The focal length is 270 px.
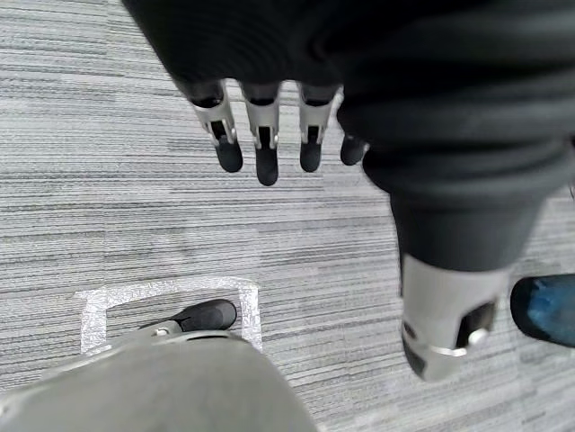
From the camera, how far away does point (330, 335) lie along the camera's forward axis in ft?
1.996

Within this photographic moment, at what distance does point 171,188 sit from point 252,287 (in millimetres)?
271

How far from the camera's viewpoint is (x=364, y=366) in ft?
2.031

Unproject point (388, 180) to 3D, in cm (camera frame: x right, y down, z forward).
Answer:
(1.9, -0.9, 5.7)

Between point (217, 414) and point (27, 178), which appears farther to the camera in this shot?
point (27, 178)

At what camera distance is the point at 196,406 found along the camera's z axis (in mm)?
159

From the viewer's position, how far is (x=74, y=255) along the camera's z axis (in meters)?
0.511

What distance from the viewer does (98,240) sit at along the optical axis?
525 mm

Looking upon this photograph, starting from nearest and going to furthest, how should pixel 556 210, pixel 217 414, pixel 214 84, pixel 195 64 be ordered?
1. pixel 195 64
2. pixel 214 84
3. pixel 217 414
4. pixel 556 210

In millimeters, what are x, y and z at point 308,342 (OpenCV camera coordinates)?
(26, 260, 593)

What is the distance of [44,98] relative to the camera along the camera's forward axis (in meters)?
0.532

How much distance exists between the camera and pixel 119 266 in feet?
1.727

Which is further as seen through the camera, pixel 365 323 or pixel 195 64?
pixel 365 323

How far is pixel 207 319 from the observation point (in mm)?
526

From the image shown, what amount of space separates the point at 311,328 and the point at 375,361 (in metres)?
0.177

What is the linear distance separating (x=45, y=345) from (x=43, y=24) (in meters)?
0.637

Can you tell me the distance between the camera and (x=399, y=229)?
65 millimetres

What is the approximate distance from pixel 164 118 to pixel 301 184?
33.2cm

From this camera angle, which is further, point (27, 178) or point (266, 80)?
point (27, 178)

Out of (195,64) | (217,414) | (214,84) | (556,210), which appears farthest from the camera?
(556,210)

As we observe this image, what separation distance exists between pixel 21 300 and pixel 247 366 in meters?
0.526

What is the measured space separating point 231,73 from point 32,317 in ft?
2.103

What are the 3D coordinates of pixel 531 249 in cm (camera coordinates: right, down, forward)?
(72.5, 8.2, 84.3)
